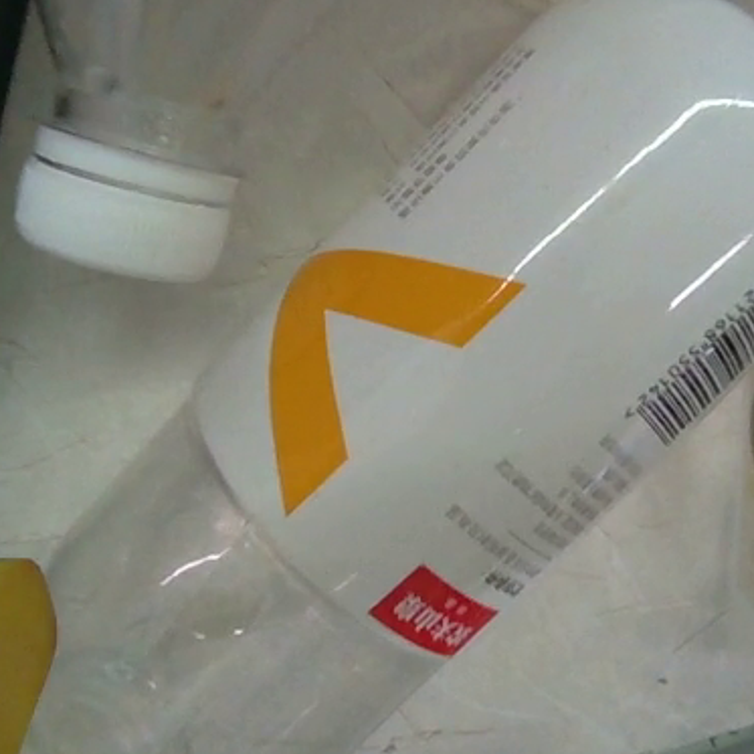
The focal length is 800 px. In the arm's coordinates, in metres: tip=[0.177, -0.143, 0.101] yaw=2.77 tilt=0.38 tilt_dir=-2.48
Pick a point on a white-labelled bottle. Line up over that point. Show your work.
White-labelled bottle: at (556, 340)
Where the gripper would land: (425, 543)
Offset right in the picture: about 0.018 m
Offset up in the picture: about 0.028 m
Picture right, in the arm's axes = (cos(yaw), sin(yaw)) = (cos(2.77), sin(2.77)) = (-0.932, 0.363)
Picture up, in the arm's axes = (-sin(yaw), cos(yaw)) = (-0.363, -0.932)
Move = offset right * picture right + offset up * picture up = 0.018 * (-0.932, 0.363) + 0.028 * (-0.363, -0.932) = (-0.027, -0.020) m
New position = tip + move = (0.177, -0.143) + (-0.027, -0.020) = (0.150, -0.163) m
Length of the move = sqrt((-0.027)^2 + (-0.020)^2) = 0.034 m
Lined up to begin with (within 0.02 m)? 0.034 >= 0.02, so no
